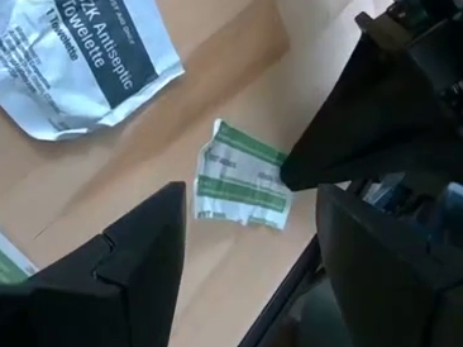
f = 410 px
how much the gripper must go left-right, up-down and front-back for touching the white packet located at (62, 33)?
2.0 in to the left / 1.7 in up / 0.7 in forward
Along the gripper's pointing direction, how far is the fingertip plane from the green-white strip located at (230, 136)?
around 2.4 in
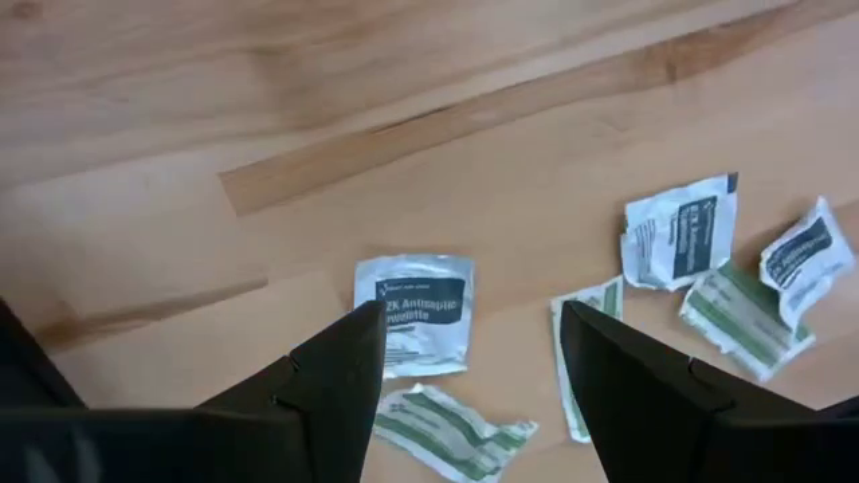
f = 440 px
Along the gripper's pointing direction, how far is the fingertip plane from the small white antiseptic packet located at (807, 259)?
around 3.6 in
